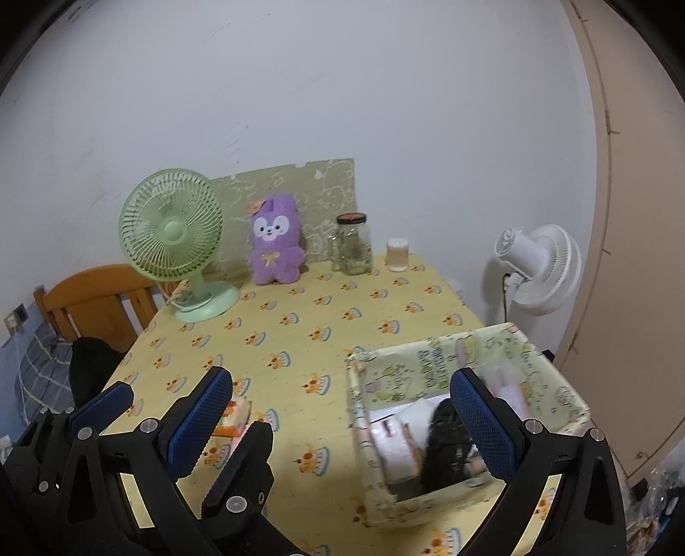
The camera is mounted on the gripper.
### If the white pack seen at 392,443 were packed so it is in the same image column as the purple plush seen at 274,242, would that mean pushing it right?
no

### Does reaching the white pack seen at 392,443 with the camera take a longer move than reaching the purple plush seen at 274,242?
no

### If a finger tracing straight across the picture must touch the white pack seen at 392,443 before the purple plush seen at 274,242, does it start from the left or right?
right

